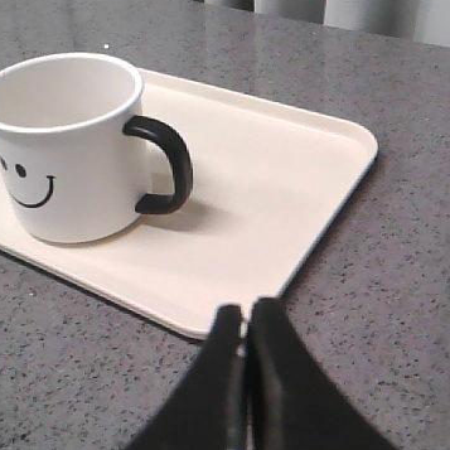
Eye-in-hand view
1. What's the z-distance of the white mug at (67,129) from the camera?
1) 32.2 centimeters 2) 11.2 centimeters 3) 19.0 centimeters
1
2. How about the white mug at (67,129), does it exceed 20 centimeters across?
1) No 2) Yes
1
